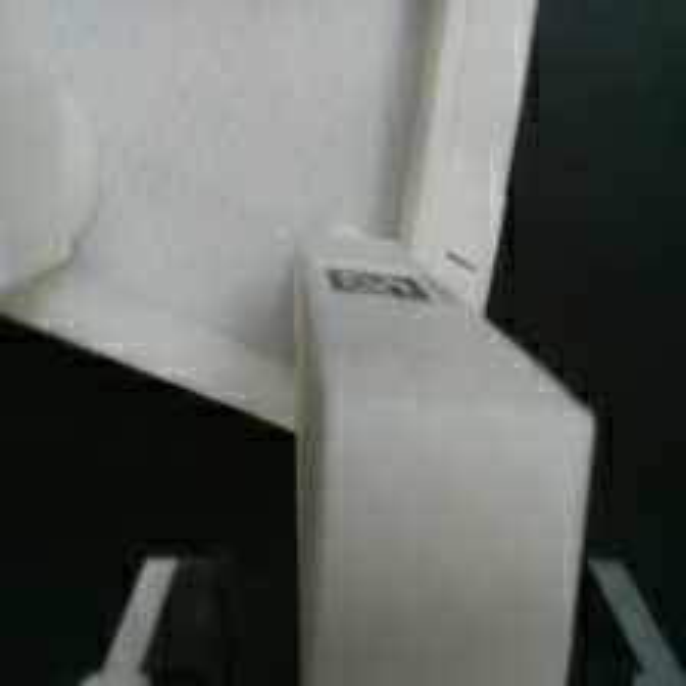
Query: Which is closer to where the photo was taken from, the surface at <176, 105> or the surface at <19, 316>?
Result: the surface at <19, 316>
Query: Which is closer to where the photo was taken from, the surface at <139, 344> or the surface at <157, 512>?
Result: the surface at <139, 344>
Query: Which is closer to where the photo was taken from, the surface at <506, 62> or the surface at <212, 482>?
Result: the surface at <506, 62>
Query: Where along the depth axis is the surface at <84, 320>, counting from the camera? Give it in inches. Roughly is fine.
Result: 6 in
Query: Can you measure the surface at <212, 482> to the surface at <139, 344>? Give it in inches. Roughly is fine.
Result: 2 in
